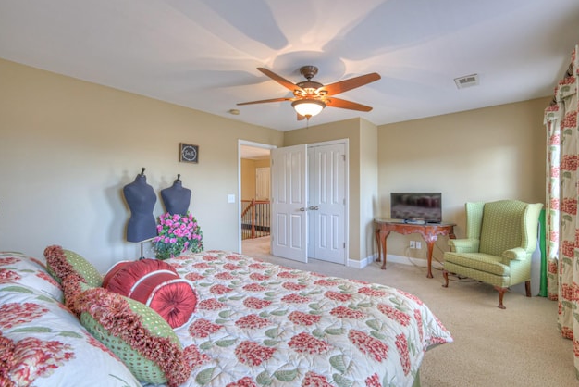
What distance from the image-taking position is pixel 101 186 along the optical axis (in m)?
2.93

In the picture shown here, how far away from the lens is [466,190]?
3937 mm

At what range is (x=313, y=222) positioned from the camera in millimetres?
4905

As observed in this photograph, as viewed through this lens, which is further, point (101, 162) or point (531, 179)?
point (531, 179)

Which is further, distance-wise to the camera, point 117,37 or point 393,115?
point 393,115

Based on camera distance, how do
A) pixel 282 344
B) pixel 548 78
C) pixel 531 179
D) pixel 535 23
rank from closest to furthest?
pixel 282 344
pixel 535 23
pixel 548 78
pixel 531 179

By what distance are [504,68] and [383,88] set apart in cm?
108

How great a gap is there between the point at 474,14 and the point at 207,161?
3.30 meters

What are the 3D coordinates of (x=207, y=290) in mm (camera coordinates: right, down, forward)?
(-503, 595, 1687)

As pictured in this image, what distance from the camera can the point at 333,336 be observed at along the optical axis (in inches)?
45.1

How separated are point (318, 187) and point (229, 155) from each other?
1.62 m

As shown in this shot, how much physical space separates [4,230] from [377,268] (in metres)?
4.37

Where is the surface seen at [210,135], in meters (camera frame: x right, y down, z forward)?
(-1.15, -0.84, 3.98)

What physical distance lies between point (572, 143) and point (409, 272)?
8.36 feet

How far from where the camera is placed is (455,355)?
207 cm

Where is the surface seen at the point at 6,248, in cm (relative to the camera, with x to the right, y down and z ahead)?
(-245, 48, 239)

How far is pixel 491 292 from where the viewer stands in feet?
10.7

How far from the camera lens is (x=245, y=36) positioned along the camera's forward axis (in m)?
2.02

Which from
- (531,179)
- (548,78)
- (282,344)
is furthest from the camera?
(531,179)

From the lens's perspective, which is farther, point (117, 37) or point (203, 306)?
point (117, 37)

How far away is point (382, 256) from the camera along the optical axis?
467 centimetres

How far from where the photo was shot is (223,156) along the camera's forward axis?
4.15 meters

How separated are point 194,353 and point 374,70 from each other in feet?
8.52
